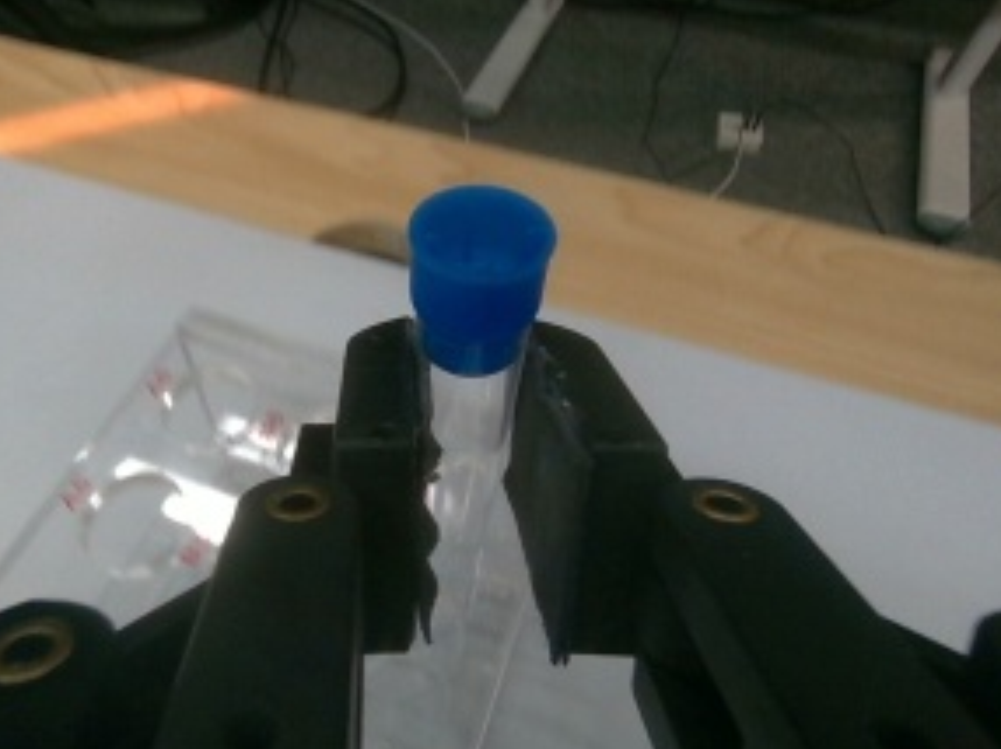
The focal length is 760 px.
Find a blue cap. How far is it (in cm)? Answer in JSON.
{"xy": [481, 232], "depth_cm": 7.0}
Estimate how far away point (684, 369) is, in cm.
22.9
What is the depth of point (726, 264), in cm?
28.4
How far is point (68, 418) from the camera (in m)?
0.221
